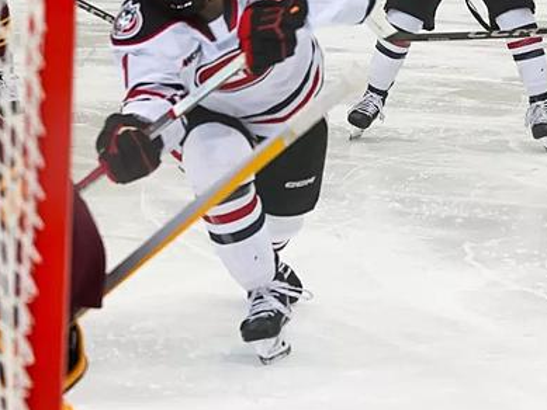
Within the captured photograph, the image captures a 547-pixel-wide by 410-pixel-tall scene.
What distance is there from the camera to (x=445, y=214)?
9.45 metres

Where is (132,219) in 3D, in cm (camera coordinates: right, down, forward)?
(-33, 4, 897)

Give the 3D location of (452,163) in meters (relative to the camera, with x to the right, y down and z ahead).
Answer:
(0.50, -0.12, 10.62)

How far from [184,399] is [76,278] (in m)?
2.39

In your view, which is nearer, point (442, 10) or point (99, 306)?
point (99, 306)

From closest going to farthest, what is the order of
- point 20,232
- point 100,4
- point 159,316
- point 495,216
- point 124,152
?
1. point 20,232
2. point 124,152
3. point 159,316
4. point 495,216
5. point 100,4

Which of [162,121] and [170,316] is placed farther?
[170,316]

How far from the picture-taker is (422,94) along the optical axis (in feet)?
42.1

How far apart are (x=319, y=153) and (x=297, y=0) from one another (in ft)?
3.09

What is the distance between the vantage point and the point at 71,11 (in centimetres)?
352

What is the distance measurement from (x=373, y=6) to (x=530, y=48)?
454cm

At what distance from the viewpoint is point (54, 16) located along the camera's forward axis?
348 centimetres

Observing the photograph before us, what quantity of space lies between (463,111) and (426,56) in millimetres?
2258

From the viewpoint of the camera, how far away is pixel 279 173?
717cm

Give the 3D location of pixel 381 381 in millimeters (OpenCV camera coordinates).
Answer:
(192, 314, 6729)

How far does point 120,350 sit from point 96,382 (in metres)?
0.45

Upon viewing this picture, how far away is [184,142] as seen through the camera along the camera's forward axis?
6875 millimetres

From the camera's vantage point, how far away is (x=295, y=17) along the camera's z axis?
6276mm

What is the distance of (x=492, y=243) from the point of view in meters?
8.83

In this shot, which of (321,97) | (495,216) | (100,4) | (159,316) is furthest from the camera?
(100,4)

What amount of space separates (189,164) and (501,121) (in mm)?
5133

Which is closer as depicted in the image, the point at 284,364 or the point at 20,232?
the point at 20,232

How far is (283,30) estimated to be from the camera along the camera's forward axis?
6229 mm
